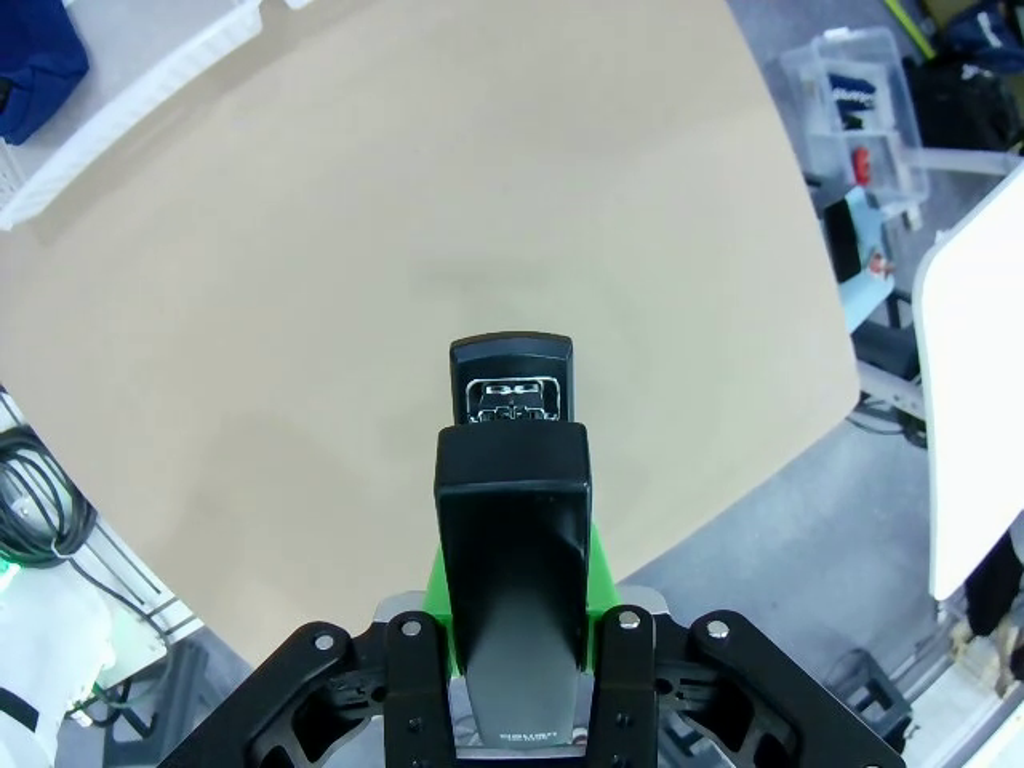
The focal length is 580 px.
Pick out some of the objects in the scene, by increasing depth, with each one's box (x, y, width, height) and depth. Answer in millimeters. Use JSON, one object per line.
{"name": "white table", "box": [914, 168, 110, 432], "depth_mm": 496}
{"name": "clear plastic bin", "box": [781, 27, 149, 181], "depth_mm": 1300}
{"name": "red object", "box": [853, 147, 19, 39], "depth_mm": 1374}

